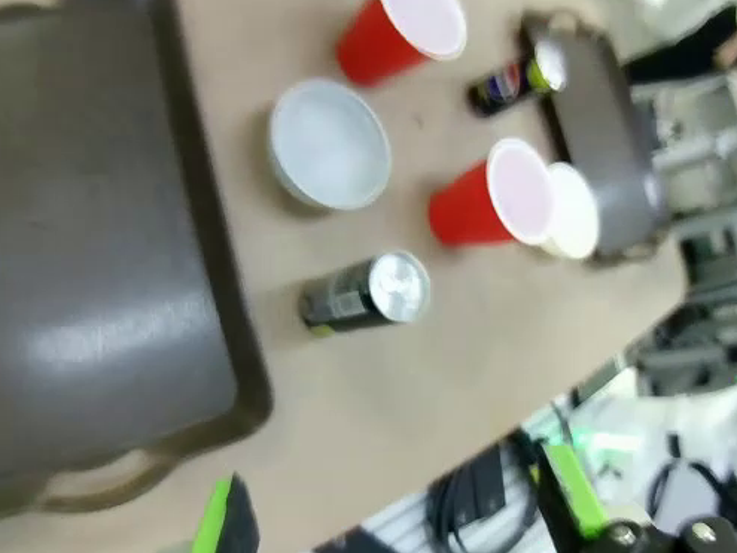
Input: Find the distance between the spot at pixel <727, 330> and the spot at pixel <5, 121>.
a. 524.7 centimeters
b. 194.8 centimeters
c. 118.7 centimeters
d. 319.7 centimeters
Output: d
Input: Find the distance between the spot at pixel <310, 301> and the camera.
a. 20.0 centimeters
b. 43.9 centimeters
c. 4.1 centimeters
d. 9.1 centimeters
Output: b
Input: Does the spot at pixel <5, 121> lie beyond 50 centimeters of the camera?
a. Yes
b. No
Output: b
Input: Measure the straight-line distance from the spot at pixel <310, 301> to the spot at pixel <146, 261>.
a. 13.5 centimeters
b. 7.4 centimeters
Output: a
Input: Range to the spot at pixel <539, 280>?
a. 9.4 centimeters
b. 34.6 centimeters
c. 18.0 centimeters
d. 66.2 centimeters
Output: d
Input: Need depth of the spot at pixel <441, 130> from the camera.
a. 38.2 centimeters
b. 58.4 centimeters
c. 89.2 centimeters
d. 136.3 centimeters
Output: b
Input: does the spot at pixel <727, 330> sit closer to the lens than the spot at pixel <146, 261> does
a. No
b. Yes
Output: a
Input: For the log: distance between the spot at pixel <539, 280> and the spot at pixel <288, 465>?
a. 5.2 centimeters
b. 20.0 centimeters
c. 10.2 centimeters
d. 39.4 centimeters
Output: d
